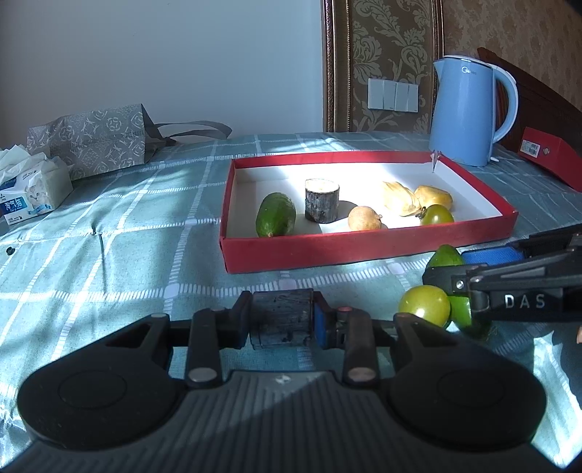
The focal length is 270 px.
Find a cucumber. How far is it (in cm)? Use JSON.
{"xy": [275, 217], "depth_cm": 20.0}
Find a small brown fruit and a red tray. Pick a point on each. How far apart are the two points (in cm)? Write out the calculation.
Small brown fruit: at (362, 217), depth ~ 22.7 cm
Red tray: at (245, 251), depth ~ 19.5 cm
Gap across the image ~ 10.0 cm
Depth gap = 22.7 - 19.5 = 3.2 cm
Total distance = sqrt(gap across the image**2 + depth gap**2) = sqrt(10.0**2 + 3.2**2) = 10.5 cm
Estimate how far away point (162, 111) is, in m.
0.638
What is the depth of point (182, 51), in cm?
56.5
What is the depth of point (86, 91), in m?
0.561
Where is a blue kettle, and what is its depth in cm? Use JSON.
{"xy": [463, 132], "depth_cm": 43.7}
